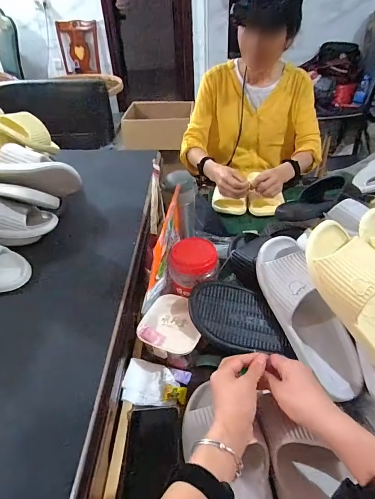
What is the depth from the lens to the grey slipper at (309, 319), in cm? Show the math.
Opposite edges: (266, 242), (352, 399)
Real size across the line of sight ~ 29.2 cm
Apparent size = sqrt((352 - 266)**2 + (399 - 242)**2) = 179 px
Focal length ~ 320 px
Distance = focal length * real size / apparent size = 320 * 29.2 / 179 = 52.2 cm
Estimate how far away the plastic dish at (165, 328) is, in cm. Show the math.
Opposite edges: (136, 334), (200, 335)
Real size across the line of sight ~ 11.3 cm
Apparent size = sqrt((200 - 136)**2 + (335 - 334)**2) = 64 px
Distance = focal length * real size / apparent size = 320 * 11.3 / 64 = 56.5 cm
